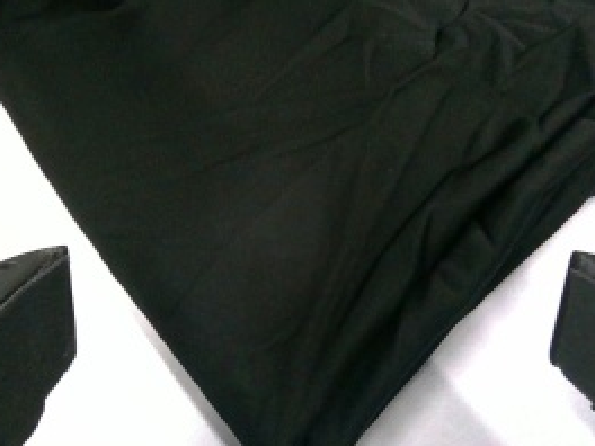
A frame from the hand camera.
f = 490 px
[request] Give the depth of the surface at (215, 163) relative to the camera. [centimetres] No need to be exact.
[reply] 15
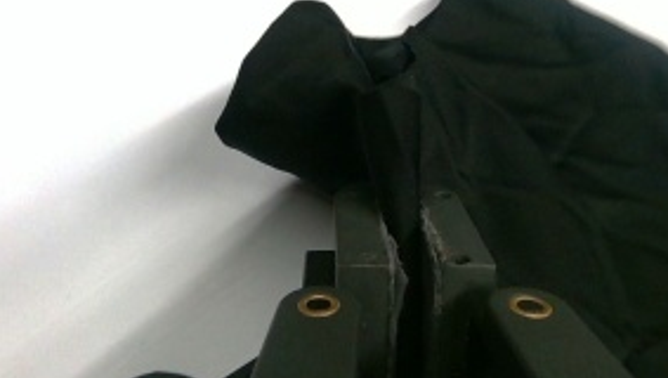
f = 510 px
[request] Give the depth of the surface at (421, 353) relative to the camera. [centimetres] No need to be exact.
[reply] 8
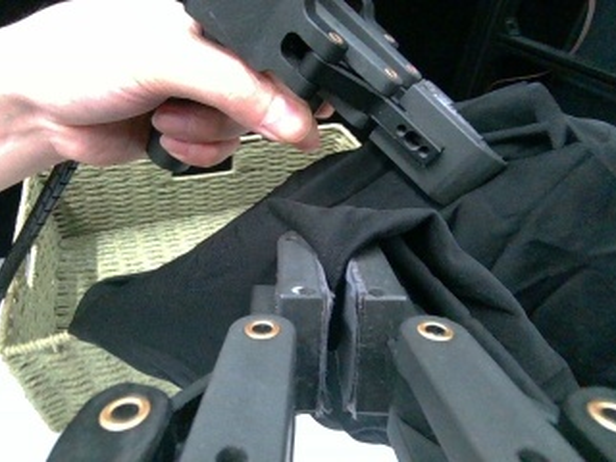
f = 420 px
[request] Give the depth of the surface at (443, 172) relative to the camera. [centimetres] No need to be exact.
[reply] 15
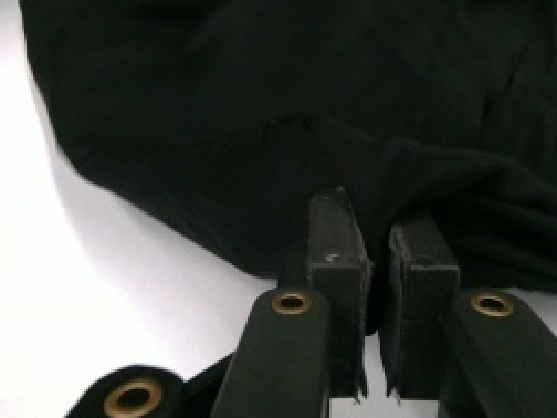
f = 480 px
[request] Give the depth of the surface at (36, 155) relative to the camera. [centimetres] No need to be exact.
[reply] 19
